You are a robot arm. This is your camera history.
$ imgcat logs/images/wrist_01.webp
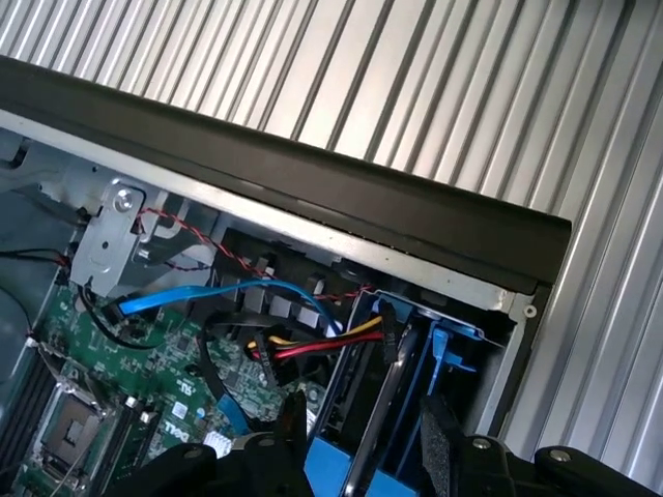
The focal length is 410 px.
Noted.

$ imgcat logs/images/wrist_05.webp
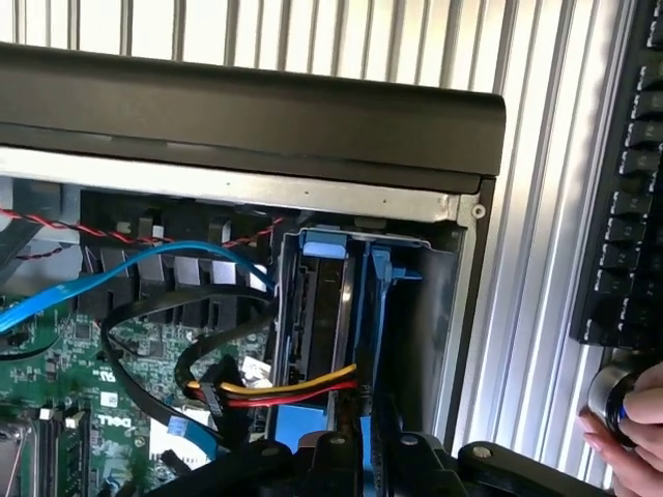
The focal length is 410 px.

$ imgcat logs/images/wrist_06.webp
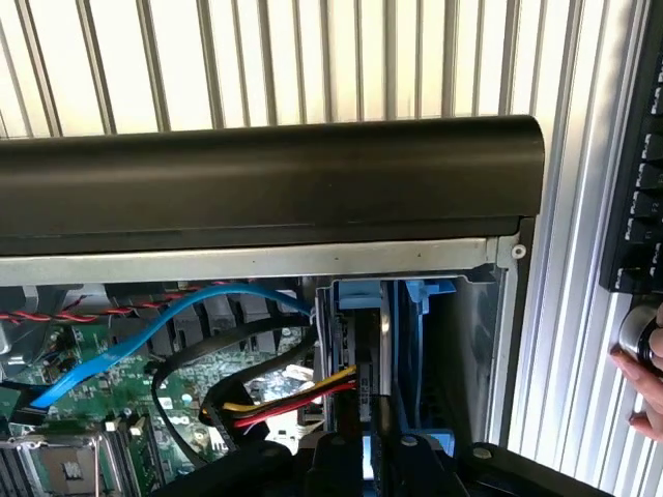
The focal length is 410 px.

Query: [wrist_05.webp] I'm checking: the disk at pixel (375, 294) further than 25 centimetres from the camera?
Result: No
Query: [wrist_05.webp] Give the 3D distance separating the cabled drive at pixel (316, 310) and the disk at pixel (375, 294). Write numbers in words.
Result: Three centimetres
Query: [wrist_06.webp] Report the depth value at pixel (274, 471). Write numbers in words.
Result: Nine centimetres
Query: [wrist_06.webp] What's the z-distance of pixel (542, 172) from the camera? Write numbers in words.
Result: Thirteen centimetres
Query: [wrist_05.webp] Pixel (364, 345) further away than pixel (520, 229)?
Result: No
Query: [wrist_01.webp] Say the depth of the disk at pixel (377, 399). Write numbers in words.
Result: Nineteen centimetres
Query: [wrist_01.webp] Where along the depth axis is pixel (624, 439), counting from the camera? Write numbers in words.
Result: Twenty-nine centimetres
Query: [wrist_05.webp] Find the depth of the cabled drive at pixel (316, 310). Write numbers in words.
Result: Seventeen centimetres
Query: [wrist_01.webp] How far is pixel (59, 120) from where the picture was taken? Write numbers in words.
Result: Twenty-five centimetres
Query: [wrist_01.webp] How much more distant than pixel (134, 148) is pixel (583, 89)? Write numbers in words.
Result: Ten centimetres
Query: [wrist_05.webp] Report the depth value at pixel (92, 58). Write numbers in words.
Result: Fifteen centimetres
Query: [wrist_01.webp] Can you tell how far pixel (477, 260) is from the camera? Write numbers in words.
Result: Seventeen centimetres
